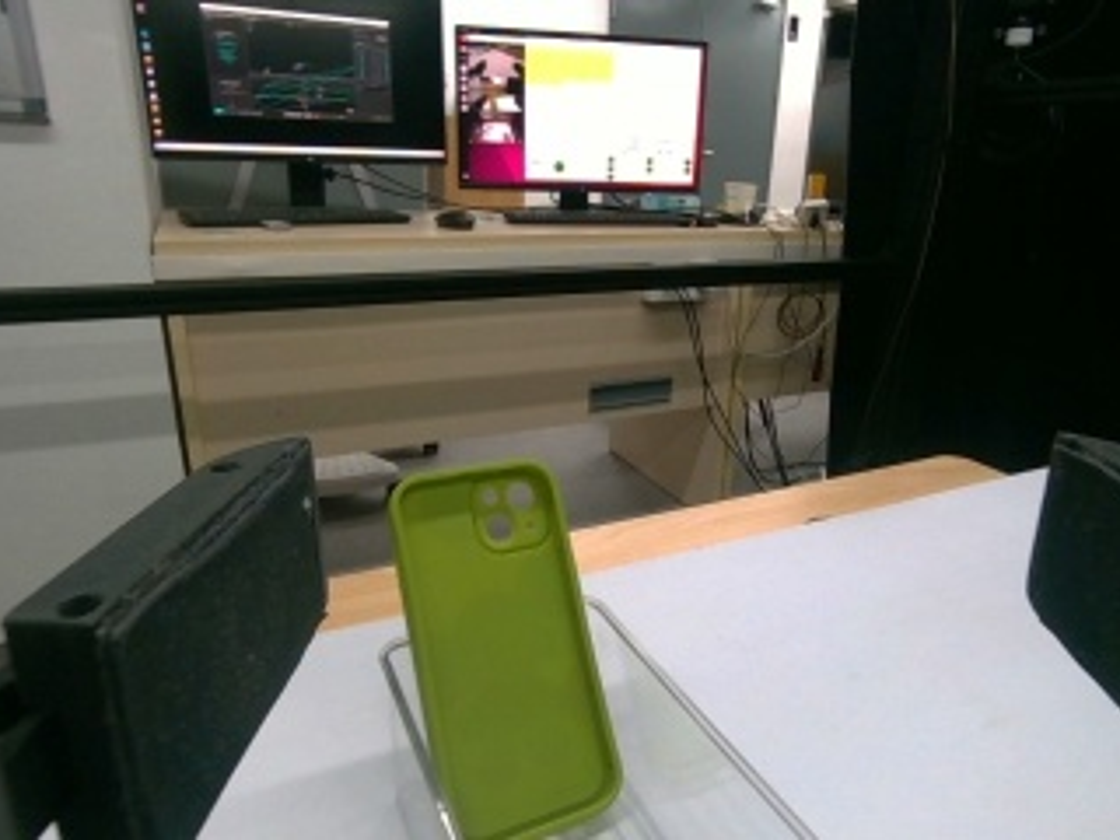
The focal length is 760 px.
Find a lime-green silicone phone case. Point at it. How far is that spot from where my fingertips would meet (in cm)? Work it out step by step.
Where the fingertips would meet: pixel (658, 469), depth ≈ 11.4 cm
Lime-green silicone phone case: pixel (523, 743), depth ≈ 31.3 cm
Forward = object depth − fingertip depth = 31.3 − 11.4 = 19.9 cm
Right of the fingertips ≈ -3.9 cm
Down from the fingertips ≈ 12.7 cm
Total distance = √(forward² + right² + down²) = √(19.9² + (-3.9)² + 12.7²) = 23.9 cm
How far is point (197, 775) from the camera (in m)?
0.066
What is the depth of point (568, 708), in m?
0.324
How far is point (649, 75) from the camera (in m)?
1.828
